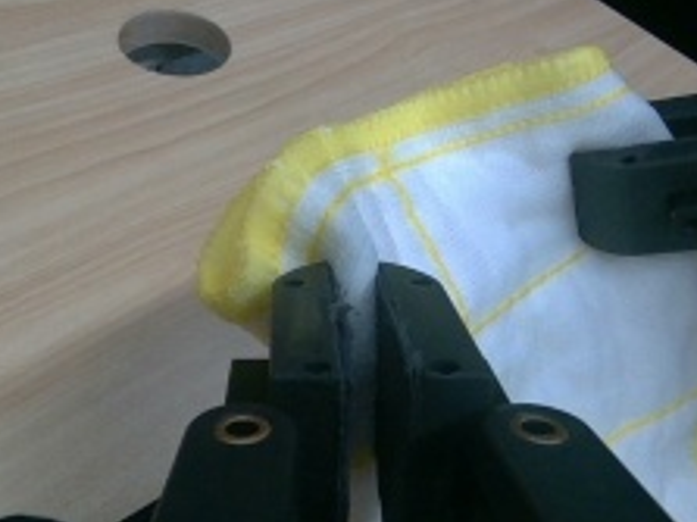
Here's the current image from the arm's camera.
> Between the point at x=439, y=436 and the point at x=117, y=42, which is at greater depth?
The point at x=117, y=42
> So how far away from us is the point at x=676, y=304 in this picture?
About 0.166 m
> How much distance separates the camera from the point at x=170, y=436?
About 0.187 m
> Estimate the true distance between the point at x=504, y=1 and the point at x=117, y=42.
About 0.219 m
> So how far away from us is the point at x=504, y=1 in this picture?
About 0.396 m
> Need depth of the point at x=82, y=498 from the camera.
About 0.170 m
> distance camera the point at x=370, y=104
About 0.307 m
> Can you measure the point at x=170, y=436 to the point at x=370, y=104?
About 0.179 m
